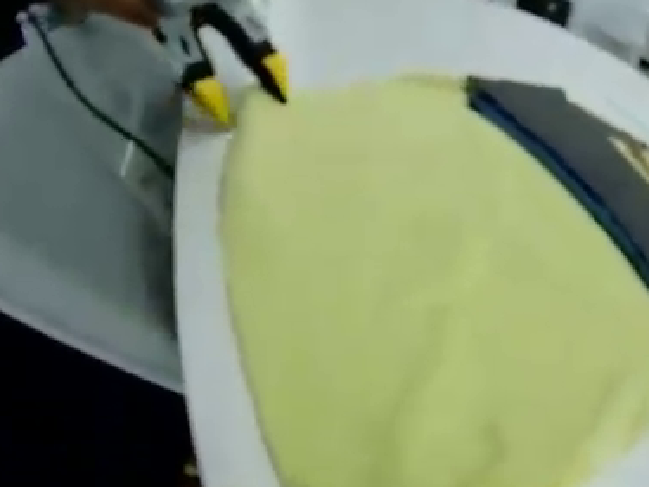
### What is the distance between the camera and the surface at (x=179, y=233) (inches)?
8.1 inches.

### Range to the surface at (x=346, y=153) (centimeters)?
24.5 centimeters.

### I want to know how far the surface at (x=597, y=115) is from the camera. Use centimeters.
35.4 centimeters.

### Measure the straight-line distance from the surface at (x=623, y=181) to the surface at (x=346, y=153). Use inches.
9.3 inches.

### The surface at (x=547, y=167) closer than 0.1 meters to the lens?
No.

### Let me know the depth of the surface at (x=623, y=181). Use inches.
9.3 inches.

